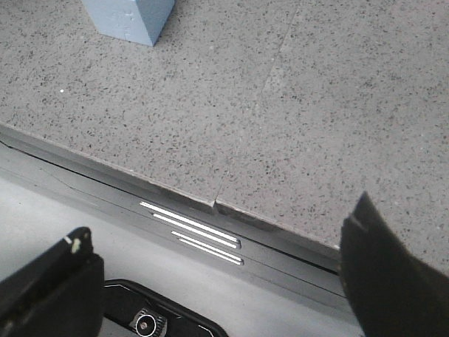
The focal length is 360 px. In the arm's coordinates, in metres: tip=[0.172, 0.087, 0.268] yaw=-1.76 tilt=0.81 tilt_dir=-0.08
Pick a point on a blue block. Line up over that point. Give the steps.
Blue block: at (128, 11)
Spot straight below the gripper: (245, 292)
Error right in the picture ~ -0.086 m
Error up in the picture ~ 0.225 m
Picture right, in the arm's axes = (cos(yaw), sin(yaw)) = (cos(-1.76), sin(-1.76)) = (-0.188, -0.982)
Picture up, in the arm's axes = (-sin(yaw), cos(yaw)) = (0.982, -0.188)
Move = error right * picture right + error up * picture up = -0.086 * (-0.188, -0.982) + 0.225 * (0.982, -0.188) = (0.237, 0.042) m
Target = tip + move = (0.172, 0.087) + (0.237, 0.042) = (0.409, 0.129) m
Distance to move = sqrt(0.237**2 + 0.042**2) = 0.241 m
Already lined up (within 0.02 m)? 0.241 >= 0.02, so no
